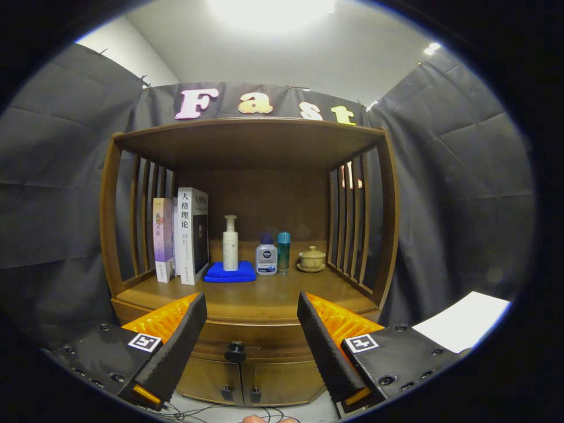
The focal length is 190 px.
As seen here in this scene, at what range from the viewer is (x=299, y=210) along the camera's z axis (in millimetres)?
640

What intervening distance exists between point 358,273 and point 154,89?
1700mm

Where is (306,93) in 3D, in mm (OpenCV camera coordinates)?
(250, -1145, 1326)

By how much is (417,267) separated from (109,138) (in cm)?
188.0

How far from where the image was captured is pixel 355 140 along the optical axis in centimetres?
36.7

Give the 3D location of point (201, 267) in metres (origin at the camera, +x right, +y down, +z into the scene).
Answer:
(-0.213, 0.172, 0.466)

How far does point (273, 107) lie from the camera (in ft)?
3.980

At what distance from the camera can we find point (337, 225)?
557mm

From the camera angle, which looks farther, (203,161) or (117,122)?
(117,122)

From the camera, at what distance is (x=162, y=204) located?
38.3cm

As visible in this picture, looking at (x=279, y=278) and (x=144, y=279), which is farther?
(x=279, y=278)

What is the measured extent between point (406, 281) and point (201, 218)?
43.20 inches

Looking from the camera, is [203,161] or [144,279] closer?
[144,279]

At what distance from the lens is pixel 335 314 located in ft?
0.343

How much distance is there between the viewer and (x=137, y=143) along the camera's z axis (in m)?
0.296

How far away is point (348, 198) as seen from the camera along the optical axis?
1.646 feet

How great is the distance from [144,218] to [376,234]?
3.951 feet

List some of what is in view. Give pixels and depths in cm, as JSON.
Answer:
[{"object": "countertop", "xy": [258, 296], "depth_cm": 36.9}, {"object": "folded blue cloth", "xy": [223, 276], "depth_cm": 44.0}, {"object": "wooden cabinet", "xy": [252, 329], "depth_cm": 26.0}, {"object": "white book", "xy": [191, 235], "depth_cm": 39.6}, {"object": "white pump bottle", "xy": [231, 244], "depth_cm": 50.5}, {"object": "saucer", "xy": [310, 270], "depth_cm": 53.8}]
